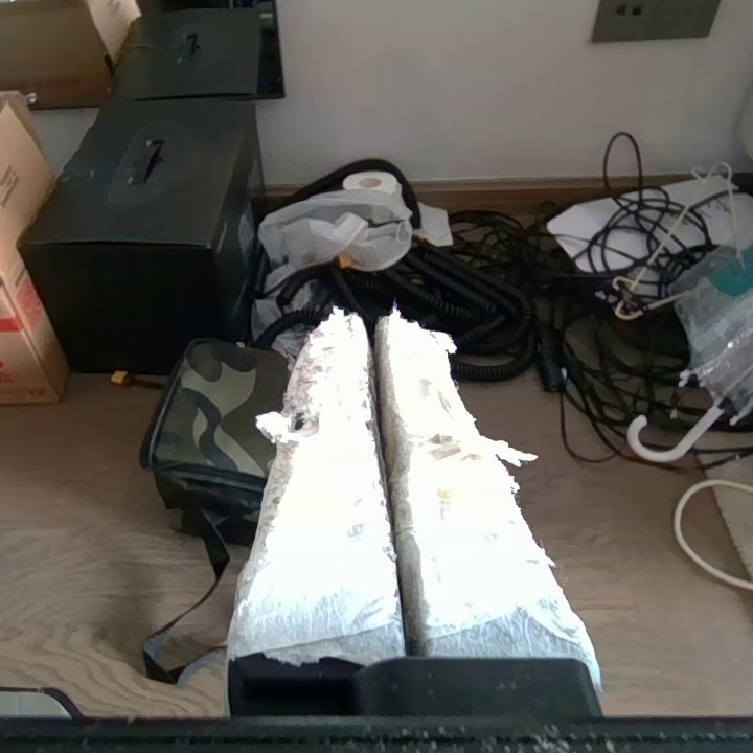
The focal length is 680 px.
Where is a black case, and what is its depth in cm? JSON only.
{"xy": [139, 244], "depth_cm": 83.3}
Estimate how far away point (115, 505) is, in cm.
88.2
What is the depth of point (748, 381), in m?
0.738
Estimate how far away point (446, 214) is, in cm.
123.6
